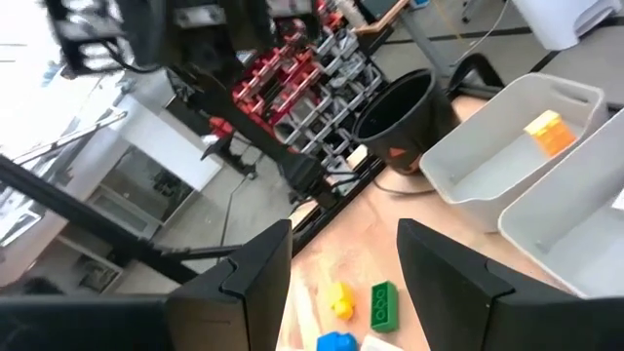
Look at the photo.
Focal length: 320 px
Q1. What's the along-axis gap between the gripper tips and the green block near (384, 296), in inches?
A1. That'd be 10.4 in.

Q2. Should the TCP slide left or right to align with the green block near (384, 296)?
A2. Right!

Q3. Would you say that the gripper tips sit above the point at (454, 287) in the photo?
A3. Yes.

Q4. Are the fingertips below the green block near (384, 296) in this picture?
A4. No.

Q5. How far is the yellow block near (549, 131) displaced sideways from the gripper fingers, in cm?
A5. Roughly 27.0 cm right.

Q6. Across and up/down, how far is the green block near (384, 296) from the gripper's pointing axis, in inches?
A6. Shift 3.6 in right and 10.3 in down.

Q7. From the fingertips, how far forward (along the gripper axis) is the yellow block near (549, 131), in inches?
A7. Around 10.7 in forward.

